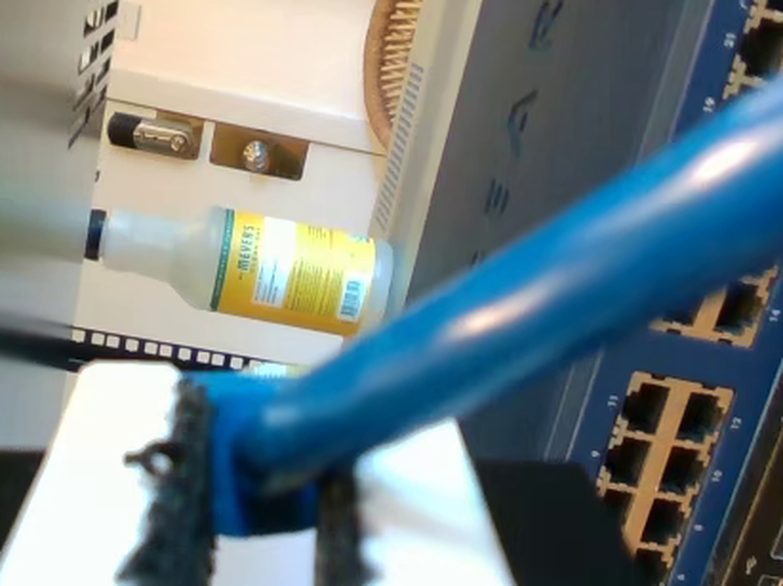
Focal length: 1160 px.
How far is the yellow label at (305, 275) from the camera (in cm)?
73.7
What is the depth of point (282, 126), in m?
2.598
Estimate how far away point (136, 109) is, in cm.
257.6
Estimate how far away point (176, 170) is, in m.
2.617
